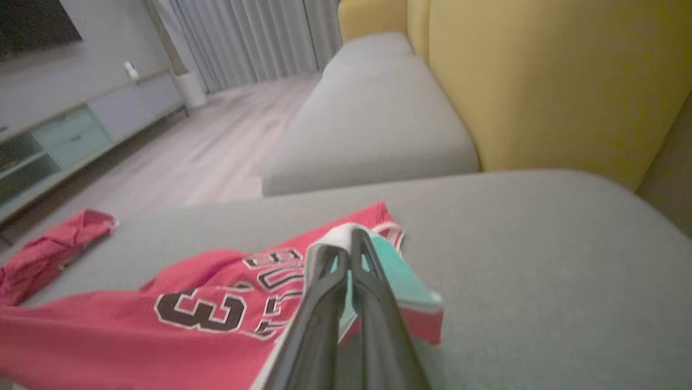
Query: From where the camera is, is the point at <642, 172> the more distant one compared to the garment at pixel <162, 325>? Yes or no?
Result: Yes.
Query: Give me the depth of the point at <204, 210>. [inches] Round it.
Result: Roughly 21 in.
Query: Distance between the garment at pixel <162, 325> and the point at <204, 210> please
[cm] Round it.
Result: Just about 32 cm.
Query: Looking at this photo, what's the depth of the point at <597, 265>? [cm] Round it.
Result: About 28 cm from the camera.
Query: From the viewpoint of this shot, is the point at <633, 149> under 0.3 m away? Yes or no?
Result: No.
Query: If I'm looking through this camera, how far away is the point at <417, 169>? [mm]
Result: Depth: 646 mm.
